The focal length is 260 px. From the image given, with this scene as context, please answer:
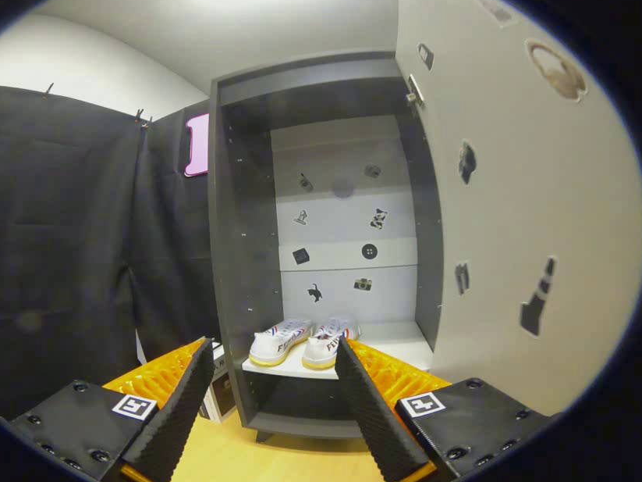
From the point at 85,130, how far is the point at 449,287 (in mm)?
1257

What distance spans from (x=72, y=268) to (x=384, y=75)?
1.064 meters

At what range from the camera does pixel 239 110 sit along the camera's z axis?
43.8cm

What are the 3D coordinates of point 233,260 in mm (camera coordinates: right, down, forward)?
(-143, 37, 401)

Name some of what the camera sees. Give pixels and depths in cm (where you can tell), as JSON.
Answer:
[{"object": "tall dark grey shoe cabinet", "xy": [241, 208], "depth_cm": 44.5}, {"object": "floor", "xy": [272, 474]}, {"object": "small box", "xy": [219, 388], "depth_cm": 47.8}]

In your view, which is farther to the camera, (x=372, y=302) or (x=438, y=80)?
(x=372, y=302)

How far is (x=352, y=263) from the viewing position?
612 mm

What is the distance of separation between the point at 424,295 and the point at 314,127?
1.821 ft

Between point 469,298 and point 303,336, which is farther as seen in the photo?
point 303,336

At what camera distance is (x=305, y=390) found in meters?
0.540

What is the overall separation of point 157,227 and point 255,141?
0.549 meters

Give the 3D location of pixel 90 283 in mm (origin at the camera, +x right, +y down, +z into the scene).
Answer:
(-788, 176, 609)

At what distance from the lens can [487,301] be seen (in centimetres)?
19.9

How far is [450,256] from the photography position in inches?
12.31

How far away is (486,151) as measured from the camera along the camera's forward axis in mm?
178

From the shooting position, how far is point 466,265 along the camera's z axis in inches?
10.11

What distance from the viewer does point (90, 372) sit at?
1.615 ft

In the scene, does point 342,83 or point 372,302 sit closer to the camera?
point 342,83
